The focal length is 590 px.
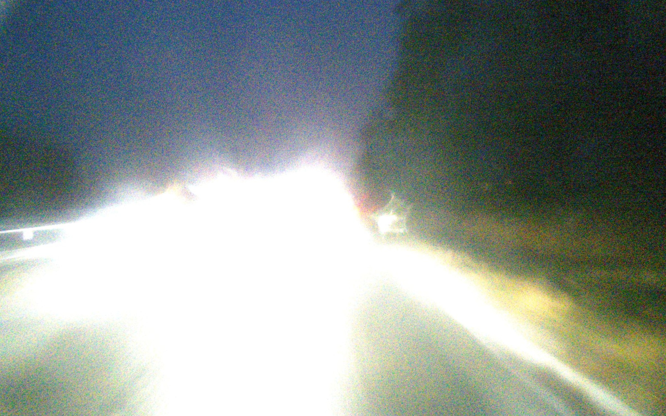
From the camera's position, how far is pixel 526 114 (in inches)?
848

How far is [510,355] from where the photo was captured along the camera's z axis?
6071mm

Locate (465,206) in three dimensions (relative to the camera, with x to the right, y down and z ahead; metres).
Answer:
(6.89, -0.07, 30.45)

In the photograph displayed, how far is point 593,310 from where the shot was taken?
7142mm

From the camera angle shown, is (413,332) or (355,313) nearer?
(413,332)

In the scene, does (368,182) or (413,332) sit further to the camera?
(368,182)

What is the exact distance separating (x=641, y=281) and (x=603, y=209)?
5414 mm

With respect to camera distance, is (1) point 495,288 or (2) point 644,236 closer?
(1) point 495,288

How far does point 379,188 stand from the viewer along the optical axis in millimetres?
68492

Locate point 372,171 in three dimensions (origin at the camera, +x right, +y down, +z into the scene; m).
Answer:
(4.63, -4.10, 68.61)

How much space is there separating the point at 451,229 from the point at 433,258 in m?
19.4

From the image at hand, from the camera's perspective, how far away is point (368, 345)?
626 centimetres

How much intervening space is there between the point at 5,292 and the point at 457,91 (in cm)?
3133

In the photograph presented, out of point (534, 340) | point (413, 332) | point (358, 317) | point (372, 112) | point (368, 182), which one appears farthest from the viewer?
point (368, 182)

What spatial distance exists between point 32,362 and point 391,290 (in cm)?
612

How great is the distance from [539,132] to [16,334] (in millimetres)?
18692

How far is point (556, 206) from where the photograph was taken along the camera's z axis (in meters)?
18.6

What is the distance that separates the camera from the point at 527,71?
20.8m

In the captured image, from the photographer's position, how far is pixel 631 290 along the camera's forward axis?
31.0 feet

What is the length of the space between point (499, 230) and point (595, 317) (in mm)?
17469

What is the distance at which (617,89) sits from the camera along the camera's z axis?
14.4 meters

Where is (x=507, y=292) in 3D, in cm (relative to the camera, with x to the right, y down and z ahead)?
(246, 114, 824)

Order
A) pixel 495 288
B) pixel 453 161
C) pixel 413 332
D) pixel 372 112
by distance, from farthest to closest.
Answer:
pixel 372 112 → pixel 453 161 → pixel 495 288 → pixel 413 332
